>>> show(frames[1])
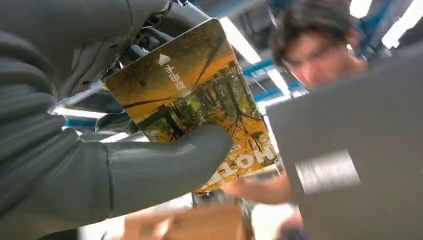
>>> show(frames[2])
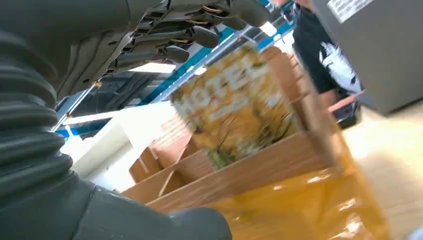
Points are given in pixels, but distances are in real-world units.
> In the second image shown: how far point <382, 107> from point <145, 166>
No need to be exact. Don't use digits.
Thirty-two centimetres.
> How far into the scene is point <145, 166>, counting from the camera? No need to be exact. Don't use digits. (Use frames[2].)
Thirty centimetres.
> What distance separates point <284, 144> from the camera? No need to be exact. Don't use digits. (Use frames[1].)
Thirty centimetres.
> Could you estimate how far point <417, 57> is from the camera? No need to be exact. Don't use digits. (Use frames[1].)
Twenty-five centimetres.
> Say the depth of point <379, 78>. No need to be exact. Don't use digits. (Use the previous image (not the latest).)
Twenty-six centimetres.
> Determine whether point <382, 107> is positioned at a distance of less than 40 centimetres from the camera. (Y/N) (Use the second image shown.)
Y.
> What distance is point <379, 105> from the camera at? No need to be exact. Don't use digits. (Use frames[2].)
Twenty-eight centimetres.
